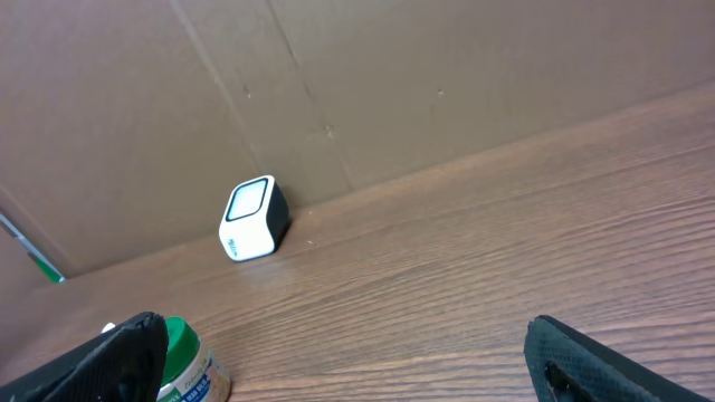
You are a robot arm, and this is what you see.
**Question:** Would you say the surface at (667, 134) lies more than 20 centimeters from where the camera is? Reply YES or NO.
**Answer:** YES

**Question:** In this picture, how far from the camera is the surface at (663, 245) (centimetres)?
**Answer:** 30.1 centimeters

**Question:** Can you tell how far the surface at (29, 182) is from the camera (centimetres)?
**Answer:** 79.6 centimeters

**Question:** What is the distance between the camera and the surface at (154, 141) (centimetres)?
**Answer:** 68.5 centimeters

